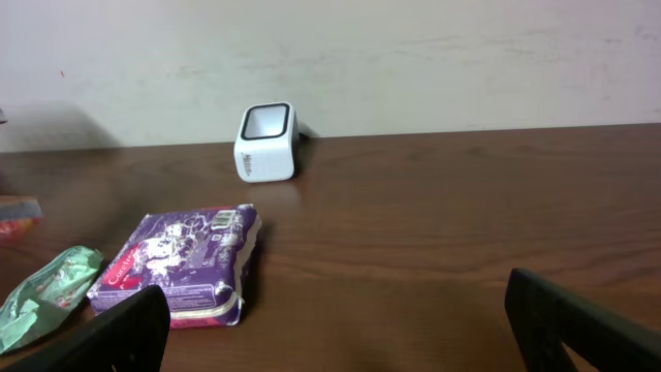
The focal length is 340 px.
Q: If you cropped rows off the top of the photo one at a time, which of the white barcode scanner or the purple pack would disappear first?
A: The white barcode scanner.
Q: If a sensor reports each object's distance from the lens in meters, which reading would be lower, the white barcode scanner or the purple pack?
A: The purple pack.
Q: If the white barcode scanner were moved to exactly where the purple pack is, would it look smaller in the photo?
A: No.
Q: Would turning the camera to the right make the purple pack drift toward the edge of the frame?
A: Yes.
